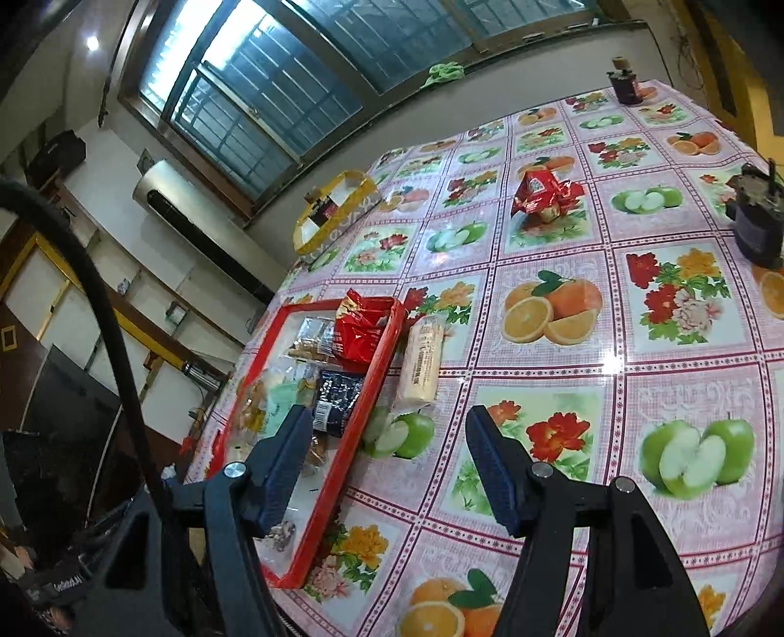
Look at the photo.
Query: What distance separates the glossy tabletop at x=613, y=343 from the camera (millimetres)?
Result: Estimated at 167mm.
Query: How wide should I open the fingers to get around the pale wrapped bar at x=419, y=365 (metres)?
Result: Somewhere near 0.032m.
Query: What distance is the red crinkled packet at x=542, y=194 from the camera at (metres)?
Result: The depth is 0.238m.
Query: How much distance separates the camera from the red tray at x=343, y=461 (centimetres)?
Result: It's 22.4cm away.
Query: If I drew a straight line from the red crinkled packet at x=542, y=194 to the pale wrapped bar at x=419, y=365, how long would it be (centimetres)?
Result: About 19.9cm, straight-line.
